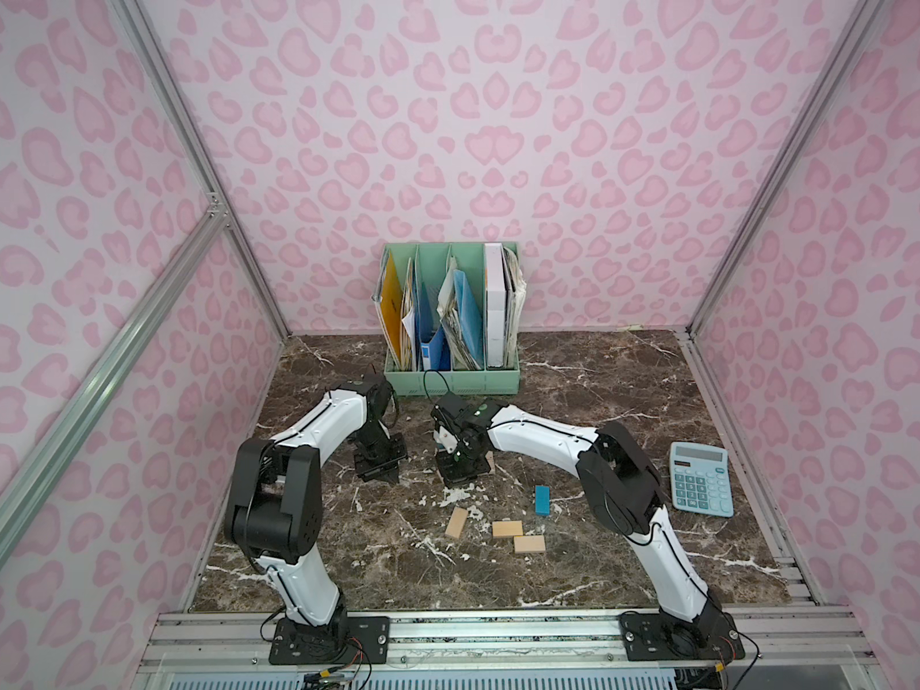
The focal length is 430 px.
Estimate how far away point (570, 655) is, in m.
0.74
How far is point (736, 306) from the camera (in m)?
1.10
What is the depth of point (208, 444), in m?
0.94
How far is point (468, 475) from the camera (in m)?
0.84
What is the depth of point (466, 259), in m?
1.06
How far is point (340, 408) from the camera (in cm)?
62.9
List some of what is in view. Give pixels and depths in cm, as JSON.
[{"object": "small teal rectangular block", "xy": [543, 494], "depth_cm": 91.5}, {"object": "mint green file organizer", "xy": [452, 310], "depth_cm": 95.9}, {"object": "papers and folders stack", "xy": [438, 315], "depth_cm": 96.0}, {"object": "aluminium front rail frame", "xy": [198, 648], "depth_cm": 74.8}]
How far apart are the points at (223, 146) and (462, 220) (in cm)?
51.7
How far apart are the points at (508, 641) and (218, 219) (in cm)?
101.0
